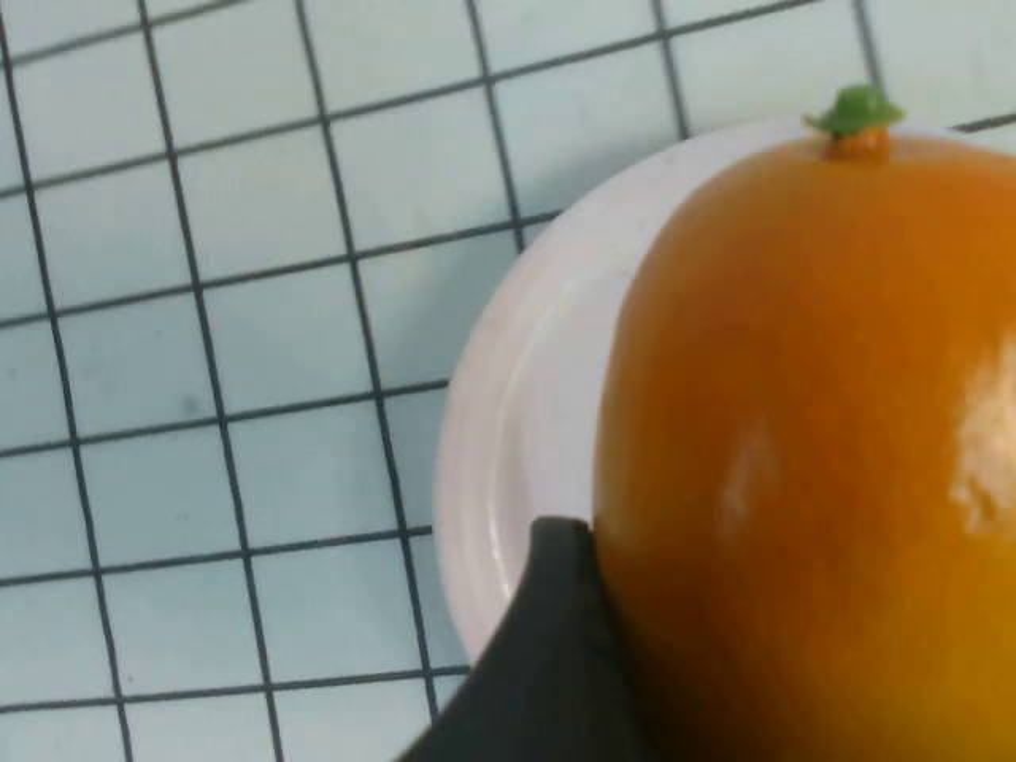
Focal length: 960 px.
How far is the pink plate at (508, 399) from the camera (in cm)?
23.8
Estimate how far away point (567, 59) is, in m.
0.26
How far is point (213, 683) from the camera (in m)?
0.28
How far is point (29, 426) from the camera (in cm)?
29.6
